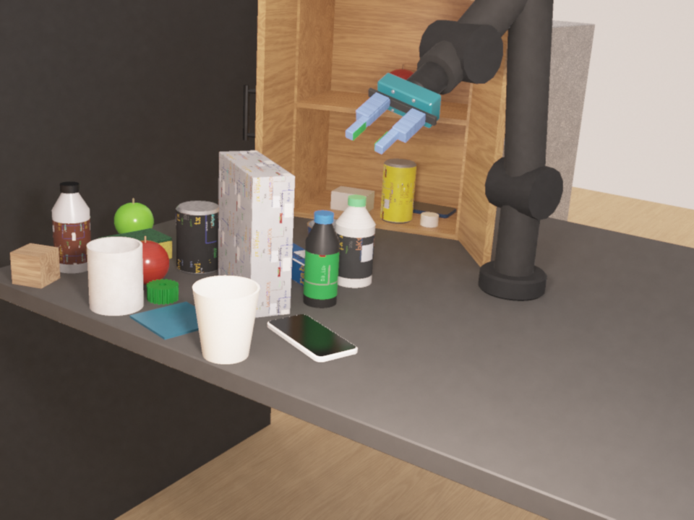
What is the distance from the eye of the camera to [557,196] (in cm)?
139.9

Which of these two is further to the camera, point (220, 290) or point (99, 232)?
point (99, 232)

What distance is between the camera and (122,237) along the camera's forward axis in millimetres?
1313

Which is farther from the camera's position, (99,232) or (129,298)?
(99,232)

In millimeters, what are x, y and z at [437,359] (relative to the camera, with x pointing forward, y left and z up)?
(1192, -123, -136)

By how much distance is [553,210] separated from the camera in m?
1.403

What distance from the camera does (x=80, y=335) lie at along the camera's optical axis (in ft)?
6.206

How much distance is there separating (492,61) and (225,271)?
0.527 metres

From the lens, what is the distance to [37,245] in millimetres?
1391

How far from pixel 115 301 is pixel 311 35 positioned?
2.498 feet

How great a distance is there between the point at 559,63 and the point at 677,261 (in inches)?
89.46

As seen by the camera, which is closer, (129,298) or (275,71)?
(129,298)

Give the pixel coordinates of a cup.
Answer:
(225, 316)

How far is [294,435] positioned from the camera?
2.533 metres

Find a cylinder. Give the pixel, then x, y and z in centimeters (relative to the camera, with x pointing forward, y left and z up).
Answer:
(429,219), at (175.0, -16.6, 8.1)

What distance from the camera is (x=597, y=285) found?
1512mm

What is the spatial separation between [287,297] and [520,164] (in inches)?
16.51

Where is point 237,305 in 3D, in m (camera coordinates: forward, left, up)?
(1.108, 0.139, -0.058)

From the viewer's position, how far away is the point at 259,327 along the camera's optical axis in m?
1.261
